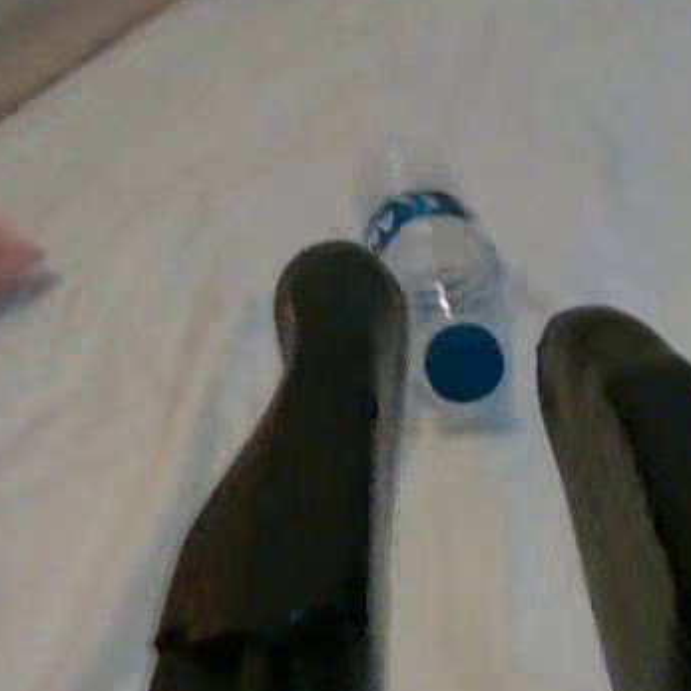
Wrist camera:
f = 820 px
object width the blue cap at x=464, y=363: 3.0cm
depth to the bottle at x=421, y=228: 36.6cm
lens-to-blue cap at x=464, y=363 distance: 31.2cm
